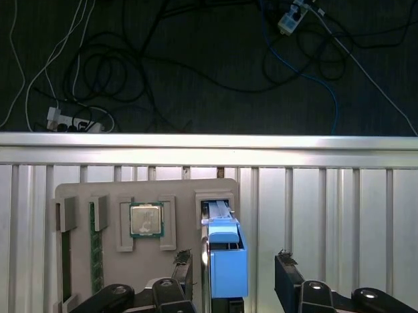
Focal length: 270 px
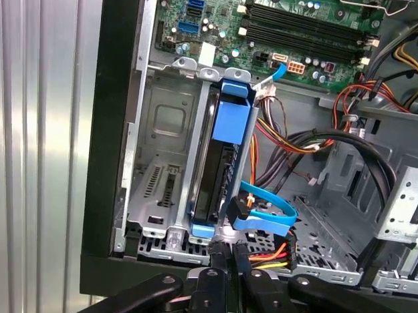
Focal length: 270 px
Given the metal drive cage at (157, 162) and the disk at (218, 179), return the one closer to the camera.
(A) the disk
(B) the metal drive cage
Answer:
A
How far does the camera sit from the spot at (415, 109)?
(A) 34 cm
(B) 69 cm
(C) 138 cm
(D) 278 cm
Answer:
A
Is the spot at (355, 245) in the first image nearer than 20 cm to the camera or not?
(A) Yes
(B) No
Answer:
B
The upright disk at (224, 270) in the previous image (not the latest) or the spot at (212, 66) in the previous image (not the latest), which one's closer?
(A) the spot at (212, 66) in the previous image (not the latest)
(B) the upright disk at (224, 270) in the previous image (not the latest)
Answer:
B
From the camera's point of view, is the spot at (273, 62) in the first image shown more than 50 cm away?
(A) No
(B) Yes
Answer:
B
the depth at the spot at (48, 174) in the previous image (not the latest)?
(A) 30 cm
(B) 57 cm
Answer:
A
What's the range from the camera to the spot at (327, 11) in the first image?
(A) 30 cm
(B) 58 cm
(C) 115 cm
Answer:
C
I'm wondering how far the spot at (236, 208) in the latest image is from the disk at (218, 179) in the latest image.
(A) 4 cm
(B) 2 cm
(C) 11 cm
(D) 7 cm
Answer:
A
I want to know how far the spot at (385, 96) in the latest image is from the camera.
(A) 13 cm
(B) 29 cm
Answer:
B
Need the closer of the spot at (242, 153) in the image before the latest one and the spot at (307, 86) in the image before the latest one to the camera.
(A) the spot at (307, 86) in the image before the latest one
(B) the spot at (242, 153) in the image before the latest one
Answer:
B
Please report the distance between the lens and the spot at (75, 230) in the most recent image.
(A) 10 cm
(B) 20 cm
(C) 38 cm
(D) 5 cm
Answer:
C
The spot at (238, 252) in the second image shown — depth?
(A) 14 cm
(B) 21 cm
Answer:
A
